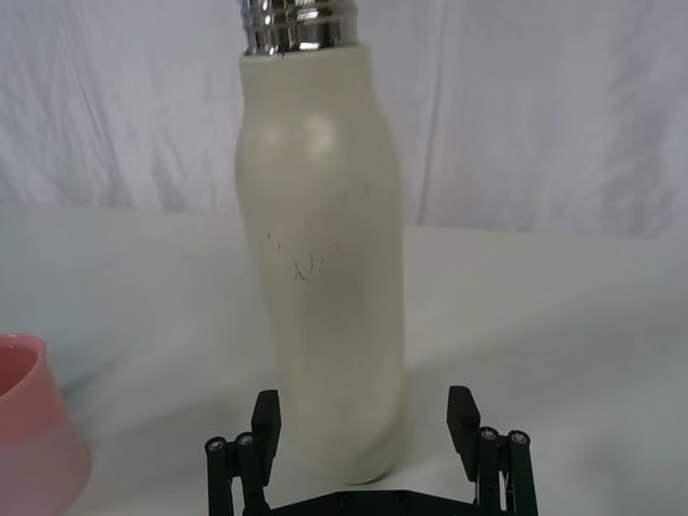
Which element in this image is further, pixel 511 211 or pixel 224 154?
pixel 224 154

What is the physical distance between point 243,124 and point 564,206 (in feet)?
1.491

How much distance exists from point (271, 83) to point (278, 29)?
0.016m

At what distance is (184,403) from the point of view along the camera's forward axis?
0.285 metres

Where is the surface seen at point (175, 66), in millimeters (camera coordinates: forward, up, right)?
(565, 267, -231)

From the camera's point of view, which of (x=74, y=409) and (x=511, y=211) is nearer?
(x=74, y=409)

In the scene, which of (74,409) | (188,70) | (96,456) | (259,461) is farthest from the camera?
(188,70)

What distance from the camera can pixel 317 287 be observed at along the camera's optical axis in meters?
0.157

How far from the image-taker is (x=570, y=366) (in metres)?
0.286

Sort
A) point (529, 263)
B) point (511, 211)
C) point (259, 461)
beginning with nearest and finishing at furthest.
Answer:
1. point (259, 461)
2. point (529, 263)
3. point (511, 211)

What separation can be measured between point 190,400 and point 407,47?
40.7 cm

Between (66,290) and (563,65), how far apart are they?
56.6cm

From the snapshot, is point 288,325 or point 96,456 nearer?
point 288,325

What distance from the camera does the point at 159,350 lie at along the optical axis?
0.338 m

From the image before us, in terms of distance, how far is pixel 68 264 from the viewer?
496 mm

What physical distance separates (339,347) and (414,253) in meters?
0.298

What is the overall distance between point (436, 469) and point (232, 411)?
133 millimetres

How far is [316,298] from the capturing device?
160mm

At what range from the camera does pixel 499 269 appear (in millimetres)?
409

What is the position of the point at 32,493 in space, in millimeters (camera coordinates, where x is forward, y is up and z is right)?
(206, -112, -154)

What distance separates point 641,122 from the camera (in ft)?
1.410

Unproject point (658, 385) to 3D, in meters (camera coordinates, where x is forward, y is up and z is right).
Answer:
(0.264, -0.076, 0.196)

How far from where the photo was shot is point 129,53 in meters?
0.579
